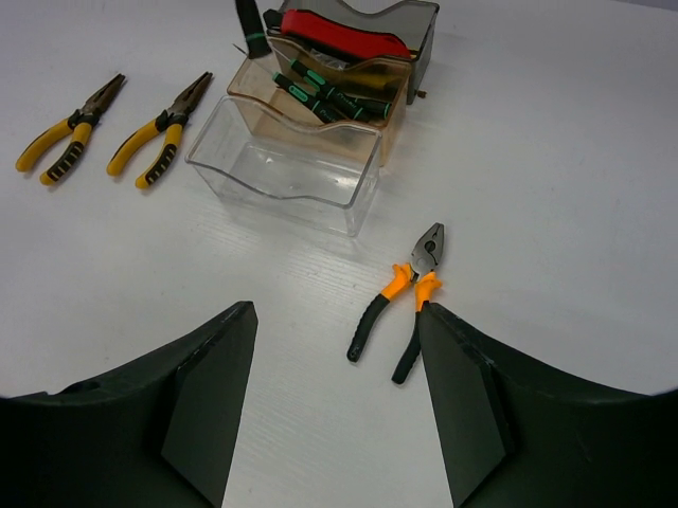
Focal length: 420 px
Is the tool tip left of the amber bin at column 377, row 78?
yes
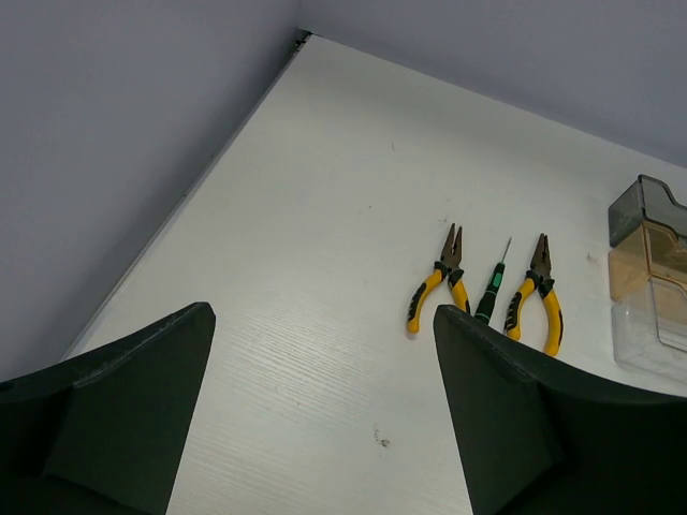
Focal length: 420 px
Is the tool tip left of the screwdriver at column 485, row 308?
yes
